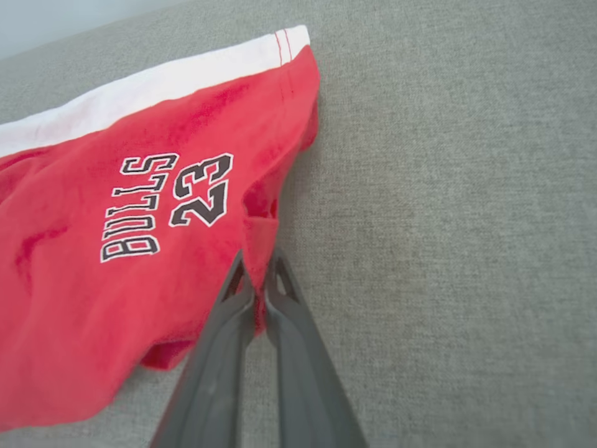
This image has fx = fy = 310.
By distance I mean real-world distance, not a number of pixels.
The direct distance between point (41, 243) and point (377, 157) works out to 155 millimetres.
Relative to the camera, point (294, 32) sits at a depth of 166 millimetres.
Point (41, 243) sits 126 millimetres from the camera.
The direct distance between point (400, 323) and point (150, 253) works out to 96 millimetres.
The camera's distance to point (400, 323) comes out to 109 millimetres.
